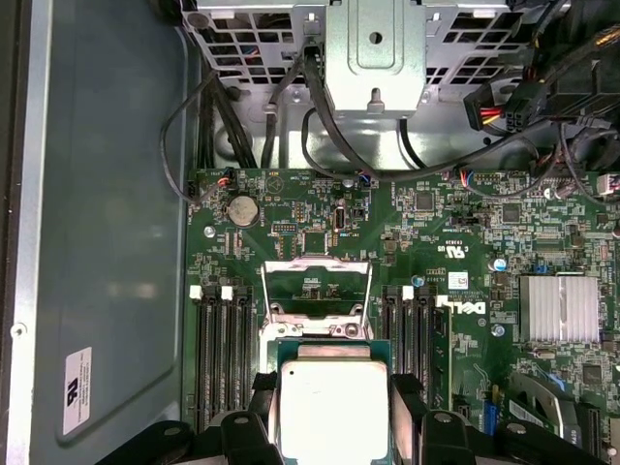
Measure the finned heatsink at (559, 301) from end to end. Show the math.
Actual size ≈ 4.2 cm
Endpoints: (559, 276), (560, 342)
Apparent size = √((560 - 559)² + (342 - 276)²) = 66 px
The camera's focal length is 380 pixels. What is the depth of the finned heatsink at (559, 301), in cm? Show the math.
Depth = focal length · actual size / apparent size = 380 · 4.2 / 66 = 24.2 cm
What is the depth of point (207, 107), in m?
0.28
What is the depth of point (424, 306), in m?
0.25
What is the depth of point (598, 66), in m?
0.18
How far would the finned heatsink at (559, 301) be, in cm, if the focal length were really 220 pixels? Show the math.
Depth = focal length · actual size / apparent size = 220 · 4.2 / 66 = 14.0 cm
